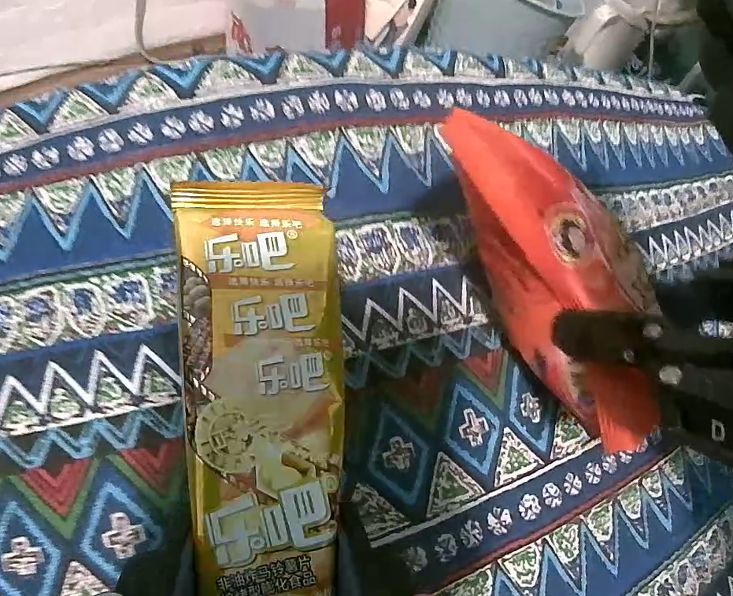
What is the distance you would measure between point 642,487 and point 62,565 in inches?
10.02

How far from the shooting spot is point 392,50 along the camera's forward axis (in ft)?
0.812

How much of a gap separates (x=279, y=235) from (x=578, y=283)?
11.3 cm

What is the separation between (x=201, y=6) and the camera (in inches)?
25.90

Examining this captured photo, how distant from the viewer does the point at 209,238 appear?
4.11 inches

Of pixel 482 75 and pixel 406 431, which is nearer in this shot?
pixel 406 431

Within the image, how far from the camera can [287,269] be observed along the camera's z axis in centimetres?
10.9

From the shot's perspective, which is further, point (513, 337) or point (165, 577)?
point (513, 337)

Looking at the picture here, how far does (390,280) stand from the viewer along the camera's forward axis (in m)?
0.208

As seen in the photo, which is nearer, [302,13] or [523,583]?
[523,583]

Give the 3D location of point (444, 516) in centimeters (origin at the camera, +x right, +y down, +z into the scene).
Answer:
(3.3, 8.1, 17.1)

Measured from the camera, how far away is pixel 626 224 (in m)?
0.277

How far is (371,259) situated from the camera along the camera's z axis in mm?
210

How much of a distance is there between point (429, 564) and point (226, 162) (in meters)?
0.185

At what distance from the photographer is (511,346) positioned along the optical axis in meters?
0.213

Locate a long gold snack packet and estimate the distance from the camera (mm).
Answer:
(266, 361), 102 mm

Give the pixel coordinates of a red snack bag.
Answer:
(534, 253)

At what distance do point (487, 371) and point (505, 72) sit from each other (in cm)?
18.6

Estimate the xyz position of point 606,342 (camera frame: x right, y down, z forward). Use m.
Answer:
(0.081, 0.011, 0.147)

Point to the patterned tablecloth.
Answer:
[12, 346]
